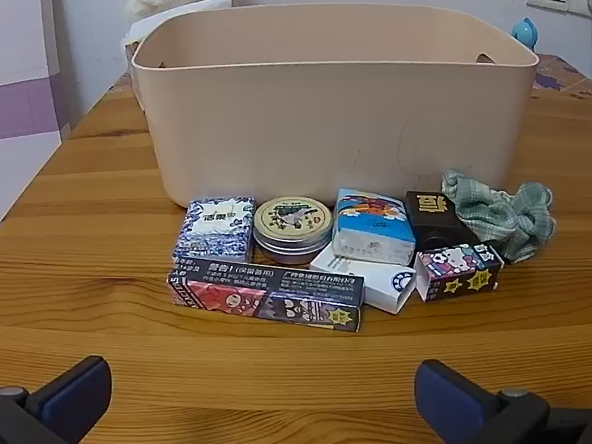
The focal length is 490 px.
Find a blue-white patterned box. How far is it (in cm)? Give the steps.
Position in the image: (215, 227)
Endpoints: (180, 229), (252, 230)
Apparent size = sqrt((252 - 180)**2 + (230 - 229)**2) = 72 px
True size ~ 4.8 cm
Depth = focal length * true size / apparent size = 490 * 4.8 / 72 = 32.7 cm
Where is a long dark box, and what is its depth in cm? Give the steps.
Position in the image: (264, 294)
Endpoints: (167, 280), (361, 305)
Apparent size = sqrt((361 - 167)**2 + (305 - 280)**2) = 196 px
True size ~ 11.1 cm
Depth = focal length * true size / apparent size = 490 * 11.1 / 196 = 27.8 cm
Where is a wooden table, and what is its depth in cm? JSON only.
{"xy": [395, 363], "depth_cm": 25.0}
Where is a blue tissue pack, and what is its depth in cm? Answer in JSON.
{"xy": [374, 227], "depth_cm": 28.5}
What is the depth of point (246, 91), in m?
0.292
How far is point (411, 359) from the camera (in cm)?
25.0
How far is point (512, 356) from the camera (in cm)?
24.4
